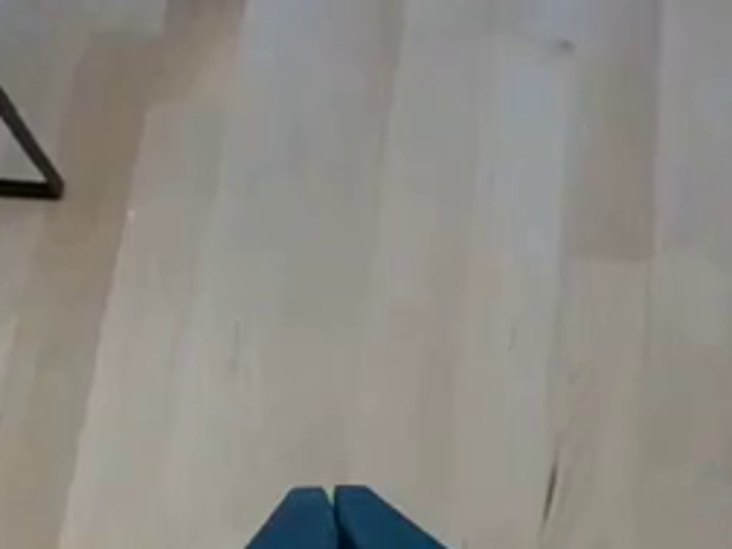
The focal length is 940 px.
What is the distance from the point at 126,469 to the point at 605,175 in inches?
11.65

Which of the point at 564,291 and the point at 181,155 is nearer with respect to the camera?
the point at 564,291

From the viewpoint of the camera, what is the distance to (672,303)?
0.499 metres

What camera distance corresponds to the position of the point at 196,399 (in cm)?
48.2

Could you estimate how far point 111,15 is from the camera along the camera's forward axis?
0.573 m

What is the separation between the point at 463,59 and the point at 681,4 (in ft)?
0.406

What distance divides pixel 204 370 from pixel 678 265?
0.815 feet

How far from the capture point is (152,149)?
0.538 m

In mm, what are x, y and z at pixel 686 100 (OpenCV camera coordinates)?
(169, -92, 544)

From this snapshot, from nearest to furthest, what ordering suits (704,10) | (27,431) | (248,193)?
(27,431) < (248,193) < (704,10)

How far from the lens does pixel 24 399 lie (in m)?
0.482

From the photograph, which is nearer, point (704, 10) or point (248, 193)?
point (248, 193)

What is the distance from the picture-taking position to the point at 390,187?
527mm

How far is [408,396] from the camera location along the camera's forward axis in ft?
1.580

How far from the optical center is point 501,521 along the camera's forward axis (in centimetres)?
45.8

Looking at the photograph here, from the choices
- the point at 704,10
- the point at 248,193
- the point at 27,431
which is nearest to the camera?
the point at 27,431

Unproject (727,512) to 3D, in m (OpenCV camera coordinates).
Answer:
(0.168, 0.113, 0.460)

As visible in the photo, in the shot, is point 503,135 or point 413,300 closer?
point 413,300

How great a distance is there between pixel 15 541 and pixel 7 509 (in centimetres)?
1.8

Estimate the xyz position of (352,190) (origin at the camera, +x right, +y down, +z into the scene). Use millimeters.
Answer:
(-9, -45, 526)

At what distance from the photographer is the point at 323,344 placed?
492 mm

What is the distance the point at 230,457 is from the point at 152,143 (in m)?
0.190

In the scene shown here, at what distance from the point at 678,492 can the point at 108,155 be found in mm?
351
